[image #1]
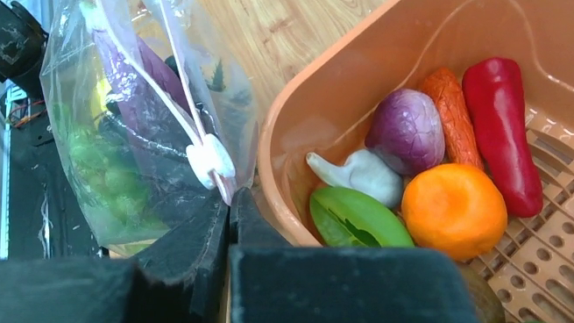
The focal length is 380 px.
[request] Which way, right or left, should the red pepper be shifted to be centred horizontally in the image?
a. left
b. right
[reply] a
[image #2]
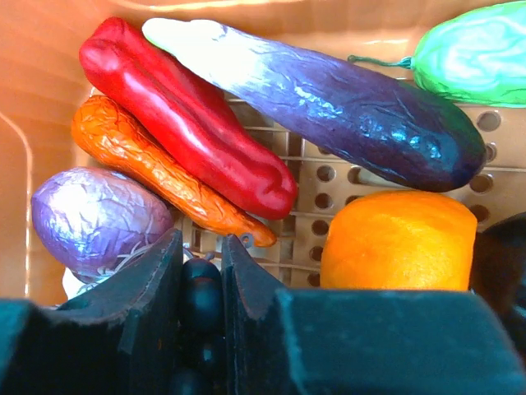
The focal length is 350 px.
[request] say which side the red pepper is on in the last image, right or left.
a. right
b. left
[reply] b
